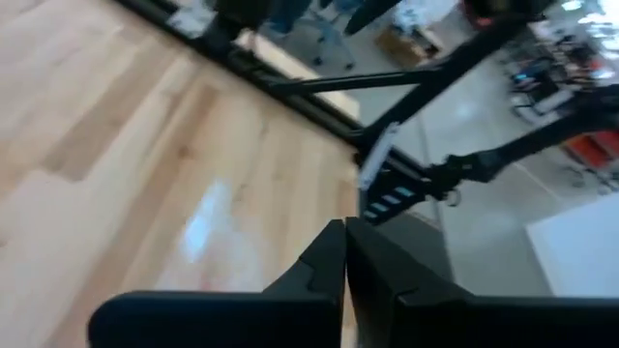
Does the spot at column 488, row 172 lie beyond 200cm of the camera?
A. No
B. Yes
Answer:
A. No
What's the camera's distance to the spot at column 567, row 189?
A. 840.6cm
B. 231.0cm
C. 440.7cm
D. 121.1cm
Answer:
C. 440.7cm
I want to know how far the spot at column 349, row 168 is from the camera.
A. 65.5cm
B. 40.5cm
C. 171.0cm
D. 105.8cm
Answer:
A. 65.5cm
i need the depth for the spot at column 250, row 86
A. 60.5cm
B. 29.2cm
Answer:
A. 60.5cm
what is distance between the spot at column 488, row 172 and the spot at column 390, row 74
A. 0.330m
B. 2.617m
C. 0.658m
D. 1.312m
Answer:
A. 0.330m
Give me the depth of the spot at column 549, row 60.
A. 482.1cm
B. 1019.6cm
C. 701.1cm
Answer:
A. 482.1cm
